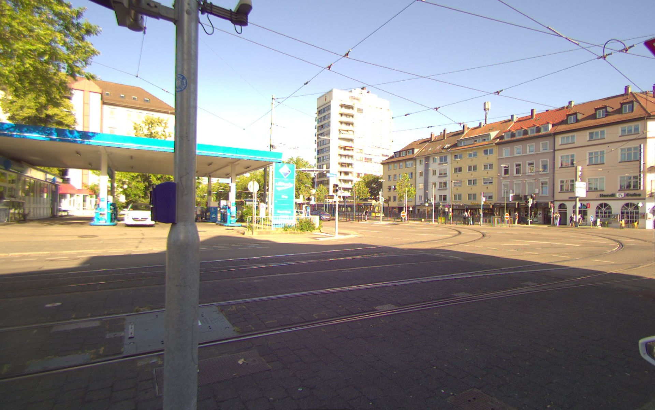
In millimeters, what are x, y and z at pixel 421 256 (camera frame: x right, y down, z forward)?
(2645, 1368, 9758)

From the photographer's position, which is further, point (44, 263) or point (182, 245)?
point (182, 245)

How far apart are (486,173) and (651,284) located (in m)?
63.8

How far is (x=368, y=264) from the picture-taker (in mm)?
8047

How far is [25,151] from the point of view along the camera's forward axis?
22.8 meters

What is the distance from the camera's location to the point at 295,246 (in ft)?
40.6

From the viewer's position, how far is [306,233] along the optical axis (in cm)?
1845

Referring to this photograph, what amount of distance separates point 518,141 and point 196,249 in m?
62.8

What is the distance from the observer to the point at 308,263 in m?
8.17

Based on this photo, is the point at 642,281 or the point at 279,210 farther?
the point at 279,210

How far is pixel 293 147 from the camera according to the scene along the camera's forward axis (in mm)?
33052

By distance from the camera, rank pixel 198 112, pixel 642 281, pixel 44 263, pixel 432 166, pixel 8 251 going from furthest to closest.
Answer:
pixel 432 166 → pixel 8 251 → pixel 44 263 → pixel 642 281 → pixel 198 112

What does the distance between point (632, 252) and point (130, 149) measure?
25.3 m

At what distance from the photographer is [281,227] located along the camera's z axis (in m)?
18.8

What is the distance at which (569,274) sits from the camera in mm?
7403

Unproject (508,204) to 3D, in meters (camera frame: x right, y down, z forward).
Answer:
(32.50, -0.55, 61.06)

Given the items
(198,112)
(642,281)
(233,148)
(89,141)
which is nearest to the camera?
(198,112)

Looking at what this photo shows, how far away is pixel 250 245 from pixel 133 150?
14.2 m

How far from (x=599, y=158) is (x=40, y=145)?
64.5 metres

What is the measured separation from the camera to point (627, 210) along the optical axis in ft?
166

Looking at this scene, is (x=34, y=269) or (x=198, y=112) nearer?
(x=198, y=112)

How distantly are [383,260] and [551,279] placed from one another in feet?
12.1

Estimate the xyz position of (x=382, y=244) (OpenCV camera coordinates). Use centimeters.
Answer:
(199, 135, 1275)
